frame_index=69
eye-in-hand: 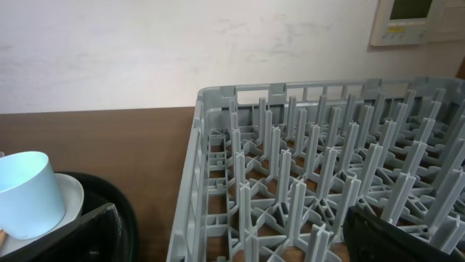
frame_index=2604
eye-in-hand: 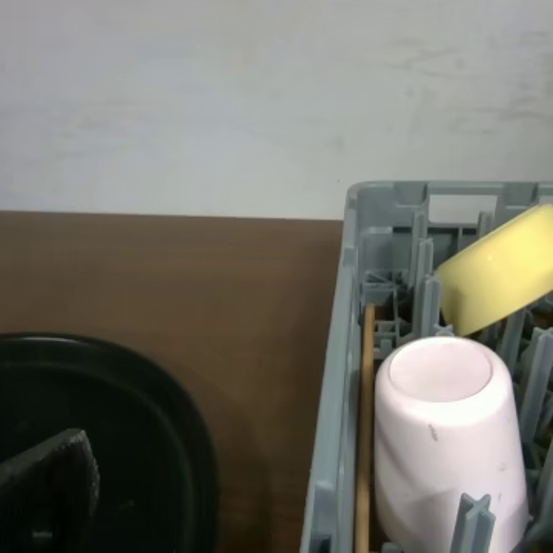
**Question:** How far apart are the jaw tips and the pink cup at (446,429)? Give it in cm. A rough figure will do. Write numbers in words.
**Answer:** Twelve centimetres.

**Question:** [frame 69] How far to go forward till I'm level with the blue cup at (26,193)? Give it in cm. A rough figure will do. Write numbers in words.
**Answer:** Twelve centimetres.

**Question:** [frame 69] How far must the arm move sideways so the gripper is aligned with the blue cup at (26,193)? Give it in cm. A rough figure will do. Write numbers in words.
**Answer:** Left by twenty-two centimetres.

